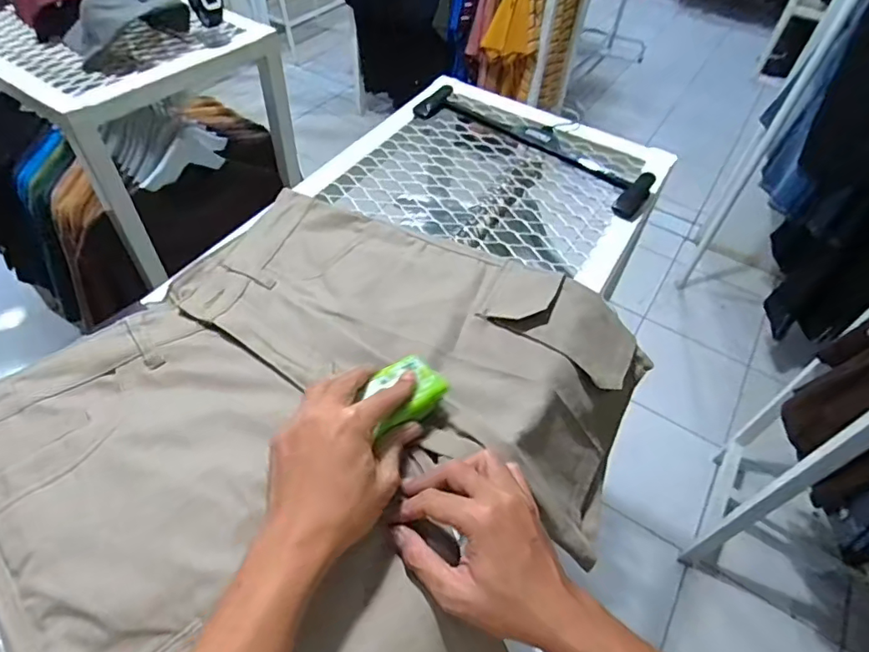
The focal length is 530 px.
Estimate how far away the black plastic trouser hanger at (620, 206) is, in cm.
72.5
